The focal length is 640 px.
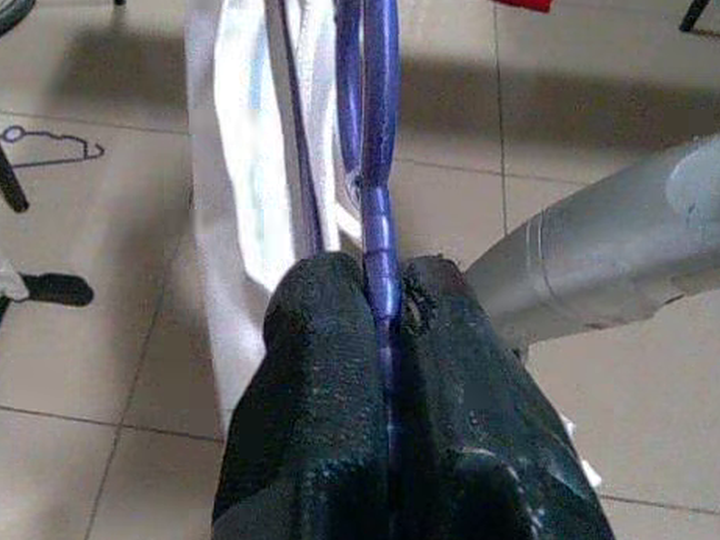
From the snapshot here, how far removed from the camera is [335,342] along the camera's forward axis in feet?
0.230

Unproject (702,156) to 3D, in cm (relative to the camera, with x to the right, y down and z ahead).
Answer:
(20.6, -6.9, 39.0)

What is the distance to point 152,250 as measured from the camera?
40.31 inches

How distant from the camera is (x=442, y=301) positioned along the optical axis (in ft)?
0.260

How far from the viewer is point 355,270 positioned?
86 millimetres

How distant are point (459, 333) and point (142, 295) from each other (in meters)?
0.976

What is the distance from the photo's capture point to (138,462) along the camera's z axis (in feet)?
2.831

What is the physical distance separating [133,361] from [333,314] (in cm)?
92.9

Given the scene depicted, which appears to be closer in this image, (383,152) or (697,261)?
(383,152)

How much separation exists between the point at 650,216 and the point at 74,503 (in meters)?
0.785

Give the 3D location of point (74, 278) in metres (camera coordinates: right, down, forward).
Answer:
(-0.452, 0.014, 0.972)

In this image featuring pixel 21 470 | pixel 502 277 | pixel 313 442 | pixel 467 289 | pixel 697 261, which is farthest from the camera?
pixel 21 470

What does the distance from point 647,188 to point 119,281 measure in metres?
0.818

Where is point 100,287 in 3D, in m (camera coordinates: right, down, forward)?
(-0.415, 0.030, 0.987)

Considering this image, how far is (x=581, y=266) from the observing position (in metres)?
0.435

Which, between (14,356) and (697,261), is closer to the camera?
(697,261)

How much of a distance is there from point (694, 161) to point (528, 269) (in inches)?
5.09

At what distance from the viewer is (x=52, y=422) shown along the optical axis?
0.879 meters

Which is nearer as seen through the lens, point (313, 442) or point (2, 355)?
point (313, 442)

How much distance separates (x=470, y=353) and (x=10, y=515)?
3.068 feet

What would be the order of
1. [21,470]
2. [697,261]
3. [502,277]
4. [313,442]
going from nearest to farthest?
[313,442]
[697,261]
[502,277]
[21,470]

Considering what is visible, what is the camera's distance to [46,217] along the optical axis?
41.12 inches

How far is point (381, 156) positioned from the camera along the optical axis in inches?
3.67
